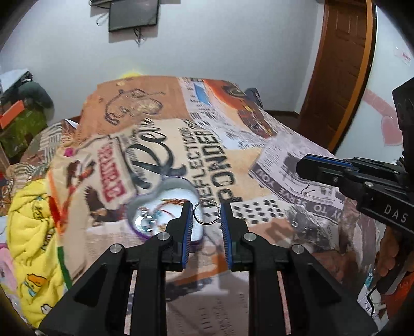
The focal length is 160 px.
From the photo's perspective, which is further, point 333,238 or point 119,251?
point 333,238

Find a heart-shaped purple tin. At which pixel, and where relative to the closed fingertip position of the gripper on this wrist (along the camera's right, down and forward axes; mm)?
[168, 186], offset (-54, -7, 86)

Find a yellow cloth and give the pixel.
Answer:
(34,221)

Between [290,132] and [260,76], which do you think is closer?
[290,132]

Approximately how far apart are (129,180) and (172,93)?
499mm

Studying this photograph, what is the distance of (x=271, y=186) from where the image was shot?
286 millimetres

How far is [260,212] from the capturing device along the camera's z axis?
242 mm

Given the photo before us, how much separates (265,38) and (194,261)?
185.1 cm

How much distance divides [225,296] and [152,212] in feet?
0.450

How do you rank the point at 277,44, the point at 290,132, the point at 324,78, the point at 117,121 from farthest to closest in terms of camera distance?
the point at 324,78 > the point at 277,44 > the point at 290,132 > the point at 117,121

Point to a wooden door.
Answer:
(344, 64)

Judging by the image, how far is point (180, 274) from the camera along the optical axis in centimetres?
15.0

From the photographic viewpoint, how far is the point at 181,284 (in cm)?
14.0

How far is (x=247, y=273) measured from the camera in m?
0.161

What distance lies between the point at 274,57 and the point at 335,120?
1028mm

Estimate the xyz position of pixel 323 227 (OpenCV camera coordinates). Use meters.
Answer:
(0.202, 0.106, 0.208)

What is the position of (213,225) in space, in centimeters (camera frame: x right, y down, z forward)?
(0.8, 8.2, 21.3)

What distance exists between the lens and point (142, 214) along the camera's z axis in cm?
18.0

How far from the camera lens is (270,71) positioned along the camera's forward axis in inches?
57.71

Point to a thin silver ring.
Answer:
[207, 212]

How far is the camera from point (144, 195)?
196mm
